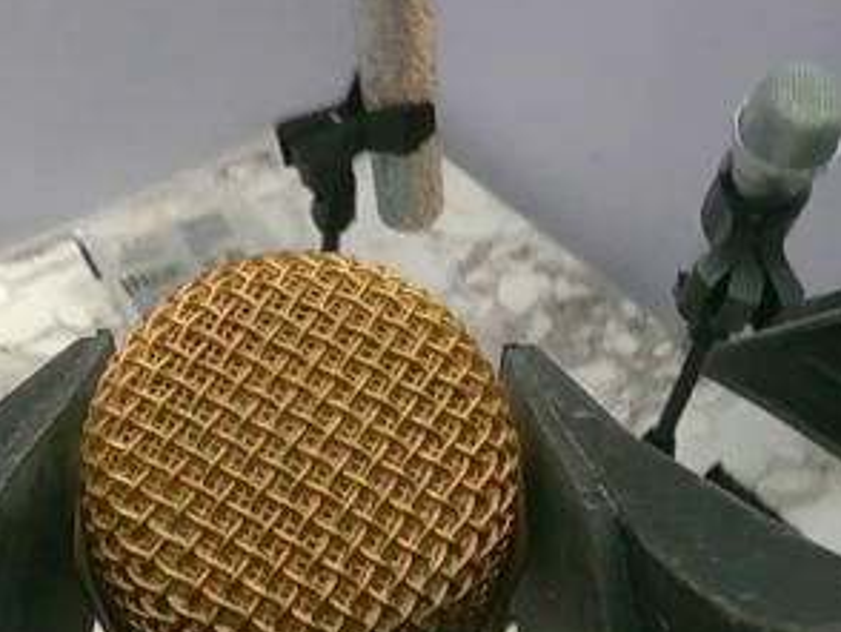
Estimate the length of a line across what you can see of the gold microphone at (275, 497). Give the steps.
Actual span ~ 4.6 cm
Endpoints: (81, 497), (519, 497)
Apparent span = 519 - 81 = 438 px
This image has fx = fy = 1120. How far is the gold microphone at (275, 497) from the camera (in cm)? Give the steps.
Distance from the camera = focal length * actual span / apparent span = 1120 * 4.6 / 438 = 11.8 cm
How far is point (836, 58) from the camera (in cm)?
78.1
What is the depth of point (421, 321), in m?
0.13
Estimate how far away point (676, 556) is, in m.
0.08
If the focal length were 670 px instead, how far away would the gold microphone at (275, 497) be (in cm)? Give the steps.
Distance from the camera = focal length * actual span / apparent span = 670 * 4.6 / 438 = 7.0 cm
